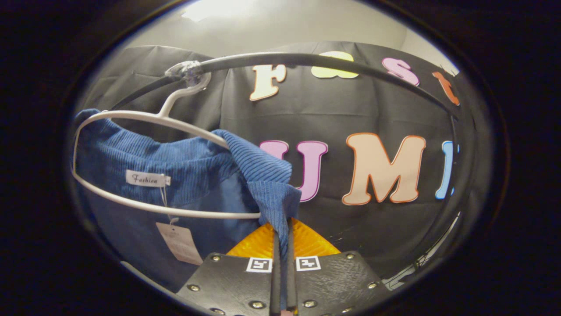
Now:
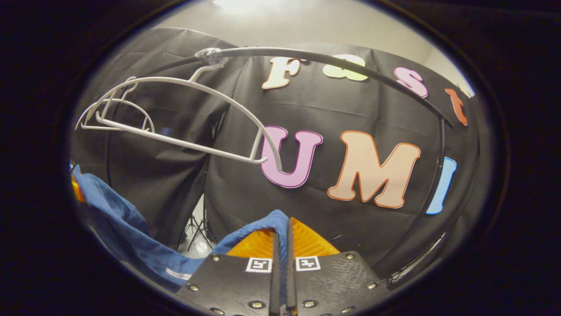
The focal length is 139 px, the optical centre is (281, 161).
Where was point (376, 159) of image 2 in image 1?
[386, 158]
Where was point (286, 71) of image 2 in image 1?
[273, 77]
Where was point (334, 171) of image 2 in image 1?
[345, 178]
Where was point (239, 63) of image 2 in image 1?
[220, 76]
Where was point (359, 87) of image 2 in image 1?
[353, 85]
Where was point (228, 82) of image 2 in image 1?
[212, 98]
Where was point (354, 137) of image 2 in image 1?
[360, 139]
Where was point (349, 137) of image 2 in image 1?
[355, 140]
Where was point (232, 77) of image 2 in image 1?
[216, 93]
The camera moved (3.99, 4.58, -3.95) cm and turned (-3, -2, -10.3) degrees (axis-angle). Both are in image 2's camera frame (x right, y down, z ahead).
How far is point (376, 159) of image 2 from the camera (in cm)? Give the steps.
Same point in image 1: (386, 158)
Lens distortion: too large to triangulate
Depth: about 43.5 cm
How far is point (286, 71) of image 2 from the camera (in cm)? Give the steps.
Same point in image 1: (273, 77)
Lens distortion: too large to triangulate
Depth: about 64.9 cm
